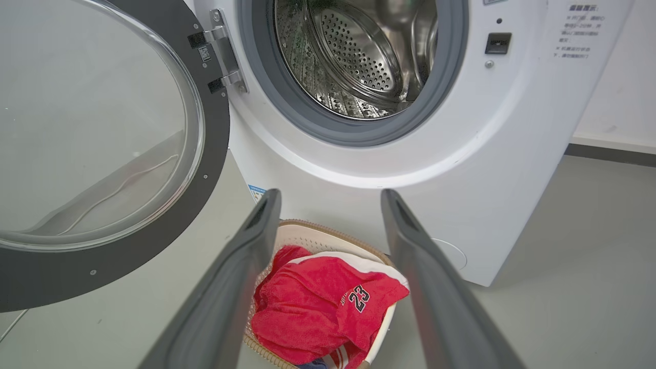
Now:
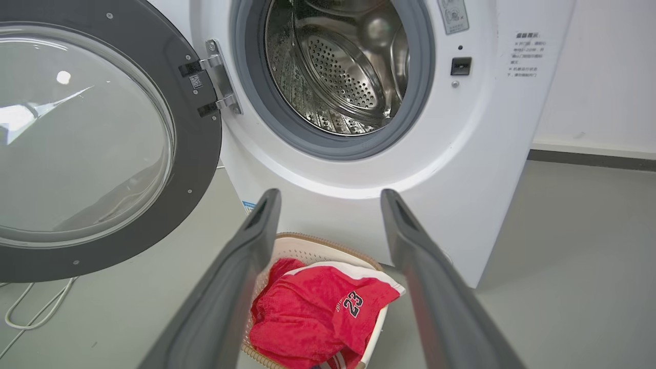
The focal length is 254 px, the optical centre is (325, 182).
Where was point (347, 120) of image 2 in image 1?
[360, 103]
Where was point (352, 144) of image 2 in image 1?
[365, 129]
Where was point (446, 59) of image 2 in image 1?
[481, 35]
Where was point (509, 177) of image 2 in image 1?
[541, 173]
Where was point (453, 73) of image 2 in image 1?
[488, 51]
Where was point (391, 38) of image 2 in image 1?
[413, 13]
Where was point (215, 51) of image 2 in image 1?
[220, 22]
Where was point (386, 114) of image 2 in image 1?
[402, 97]
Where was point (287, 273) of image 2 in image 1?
[291, 262]
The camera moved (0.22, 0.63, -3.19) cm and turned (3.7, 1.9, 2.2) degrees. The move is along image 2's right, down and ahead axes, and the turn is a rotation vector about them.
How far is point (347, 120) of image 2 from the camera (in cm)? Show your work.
In image 1: (360, 103)
Lens distortion: small
Without the rotation = (360, 103) rotated by (-3.7, -1.9, -2.2) degrees = (348, 120)
Shift in x = 348 - 347 = 1 px, too small to triangulate
Depth ≈ 78.2 cm
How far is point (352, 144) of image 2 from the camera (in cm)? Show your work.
In image 1: (365, 129)
Lens distortion: small
Without the rotation = (365, 129) rotated by (-3.7, -1.9, -2.2) degrees = (354, 145)
Shift in x = 354 - 352 = 2 px, too small to triangulate
Depth ≈ 46.3 cm
